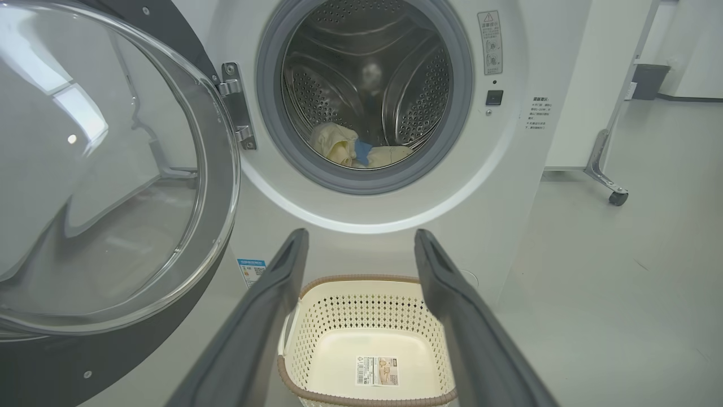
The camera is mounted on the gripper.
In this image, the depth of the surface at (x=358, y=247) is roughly 56.2 cm.
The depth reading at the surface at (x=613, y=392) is 47.0 cm.
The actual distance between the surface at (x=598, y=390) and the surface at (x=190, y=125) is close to 79.1 cm.
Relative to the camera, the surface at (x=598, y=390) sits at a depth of 47.4 cm.
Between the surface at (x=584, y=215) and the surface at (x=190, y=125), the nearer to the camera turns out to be the surface at (x=190, y=125).
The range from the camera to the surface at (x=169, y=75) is 29.0 cm.
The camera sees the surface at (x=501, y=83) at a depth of 39.1 cm.
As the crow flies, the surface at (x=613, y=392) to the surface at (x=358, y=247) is 53.4 cm.
